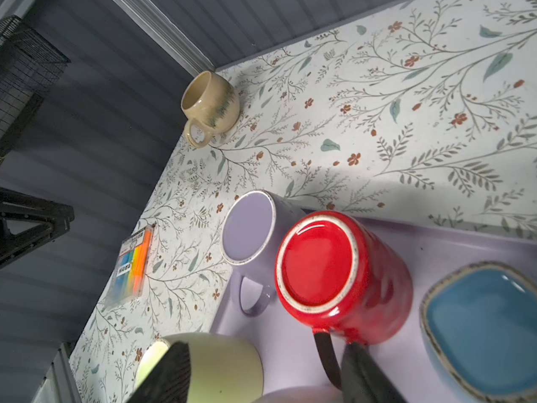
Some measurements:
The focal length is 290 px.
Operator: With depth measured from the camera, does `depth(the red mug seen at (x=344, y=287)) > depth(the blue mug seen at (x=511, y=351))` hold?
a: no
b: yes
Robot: b
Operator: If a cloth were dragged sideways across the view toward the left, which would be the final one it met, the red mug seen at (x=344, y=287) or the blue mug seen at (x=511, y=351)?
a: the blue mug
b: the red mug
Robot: b
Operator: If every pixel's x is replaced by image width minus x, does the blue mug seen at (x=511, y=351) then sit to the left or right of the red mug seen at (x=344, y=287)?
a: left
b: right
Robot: a
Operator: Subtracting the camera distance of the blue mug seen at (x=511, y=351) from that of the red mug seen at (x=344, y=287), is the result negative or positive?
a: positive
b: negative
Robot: a
